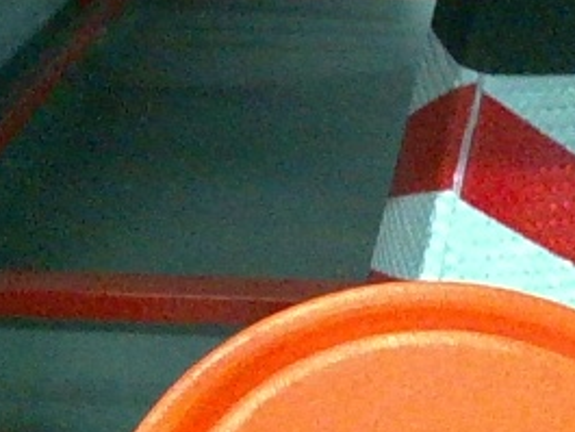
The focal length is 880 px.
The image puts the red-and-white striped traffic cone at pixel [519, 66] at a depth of 49 cm.
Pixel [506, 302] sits 7 cm from the camera.
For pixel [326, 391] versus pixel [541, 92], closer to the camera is pixel [326, 391].
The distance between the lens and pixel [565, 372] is 7 cm.
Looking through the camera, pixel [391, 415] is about 6 cm away.
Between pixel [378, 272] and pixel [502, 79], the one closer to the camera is pixel [502, 79].
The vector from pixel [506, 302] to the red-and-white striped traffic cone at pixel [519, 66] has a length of 45 cm.
